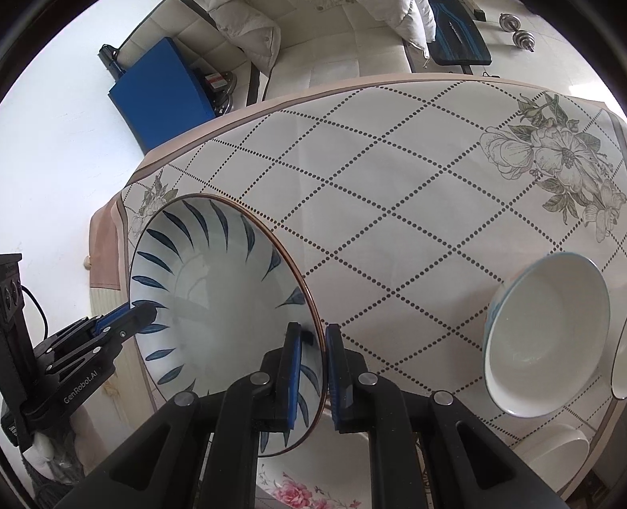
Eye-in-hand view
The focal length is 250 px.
How big is the depth gap between the spot at 281,217 and the spot at 275,333? Write numbers in words.
ten centimetres
Point to a plate.
313,476
